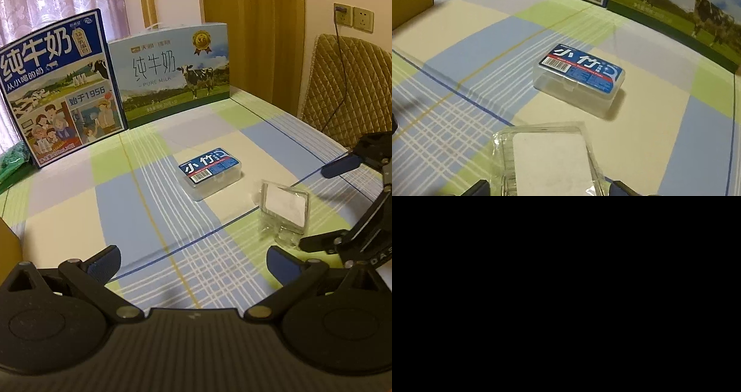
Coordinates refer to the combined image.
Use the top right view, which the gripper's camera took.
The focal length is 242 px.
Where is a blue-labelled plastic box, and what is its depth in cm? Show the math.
Location: (578, 79)
Edge pixels: (540, 60), (615, 95)
Size in the image = √((615 − 540)² + (95 − 60)²) = 83 px
Physical size ≈ 8.0 cm
Depth = focal length × physical size / size in the image = 242 × 8.0 / 83 = 23.3 cm
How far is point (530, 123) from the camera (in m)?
0.219
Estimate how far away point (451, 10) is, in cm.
35.9
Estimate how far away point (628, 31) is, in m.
0.364
